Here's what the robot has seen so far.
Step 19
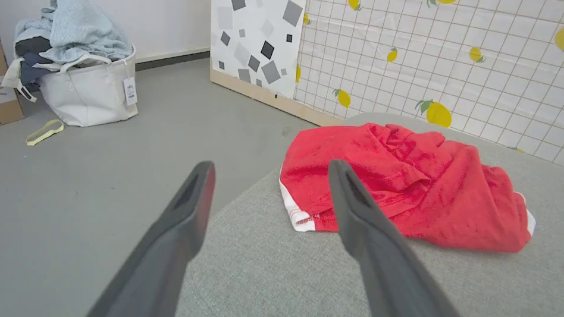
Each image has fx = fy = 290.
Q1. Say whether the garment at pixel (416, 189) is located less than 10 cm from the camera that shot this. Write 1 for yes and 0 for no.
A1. 0

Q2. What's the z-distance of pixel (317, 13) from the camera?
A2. 109.1 cm

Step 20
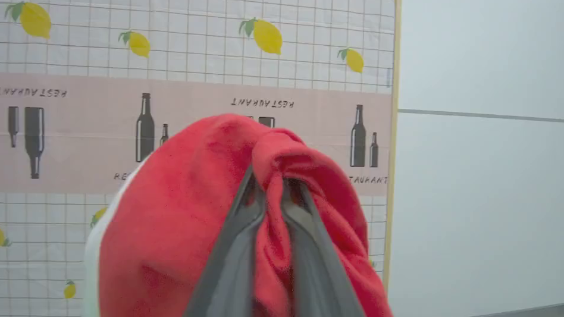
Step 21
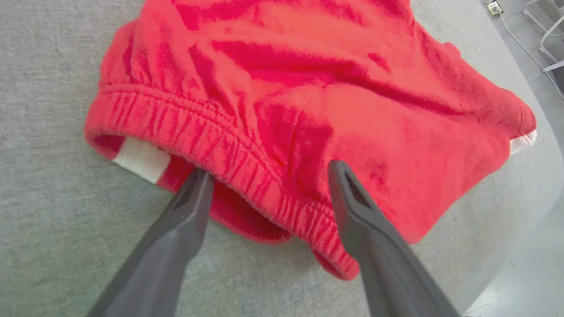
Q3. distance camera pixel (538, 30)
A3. 217.6 cm

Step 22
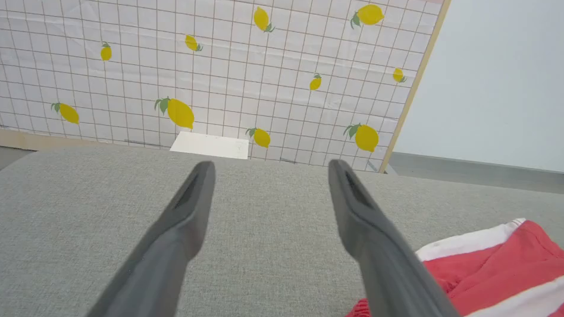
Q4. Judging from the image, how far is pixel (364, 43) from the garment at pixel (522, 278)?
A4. 69.4 cm

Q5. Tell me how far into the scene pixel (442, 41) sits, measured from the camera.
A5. 97.1 cm

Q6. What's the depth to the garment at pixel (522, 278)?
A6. 24.2 cm

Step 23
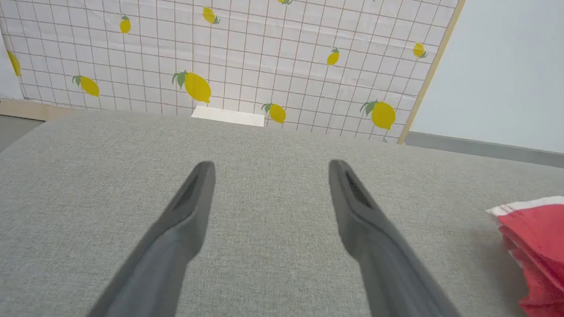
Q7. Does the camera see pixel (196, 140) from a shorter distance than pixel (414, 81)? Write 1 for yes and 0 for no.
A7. 1

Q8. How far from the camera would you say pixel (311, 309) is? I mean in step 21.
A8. 14.9 cm

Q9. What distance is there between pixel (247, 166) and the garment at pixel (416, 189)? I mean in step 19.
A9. 72.2 cm

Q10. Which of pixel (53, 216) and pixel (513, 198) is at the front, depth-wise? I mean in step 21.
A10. pixel (53, 216)

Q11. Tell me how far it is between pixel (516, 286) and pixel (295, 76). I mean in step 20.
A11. 115.2 cm

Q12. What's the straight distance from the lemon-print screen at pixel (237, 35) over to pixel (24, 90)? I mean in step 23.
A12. 71.8 cm

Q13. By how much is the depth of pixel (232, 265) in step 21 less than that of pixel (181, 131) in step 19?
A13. 102.4 cm

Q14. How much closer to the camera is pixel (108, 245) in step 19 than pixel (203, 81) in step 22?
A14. 14.4 cm

